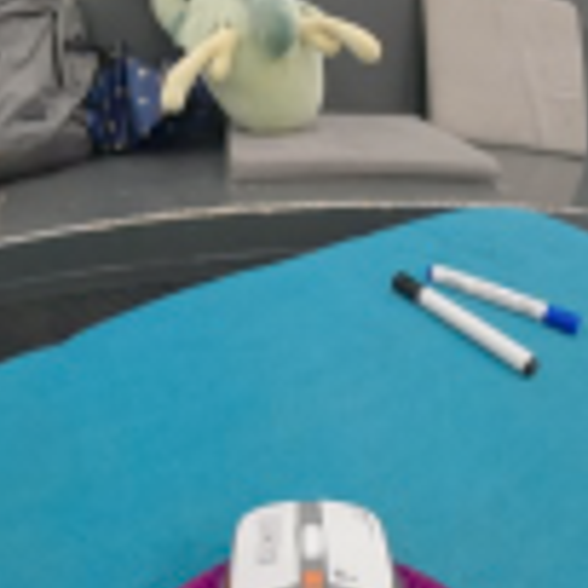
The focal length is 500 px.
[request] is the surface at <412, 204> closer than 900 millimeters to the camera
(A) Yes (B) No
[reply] (A)
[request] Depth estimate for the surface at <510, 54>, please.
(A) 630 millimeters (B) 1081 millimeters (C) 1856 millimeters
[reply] (B)
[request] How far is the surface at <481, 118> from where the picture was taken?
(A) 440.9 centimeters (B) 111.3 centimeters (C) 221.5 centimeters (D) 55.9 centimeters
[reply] (B)
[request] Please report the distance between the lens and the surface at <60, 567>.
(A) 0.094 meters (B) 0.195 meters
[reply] (B)
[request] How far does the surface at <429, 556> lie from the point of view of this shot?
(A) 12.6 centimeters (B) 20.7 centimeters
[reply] (B)
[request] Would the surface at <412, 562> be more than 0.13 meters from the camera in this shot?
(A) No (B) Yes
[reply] (B)
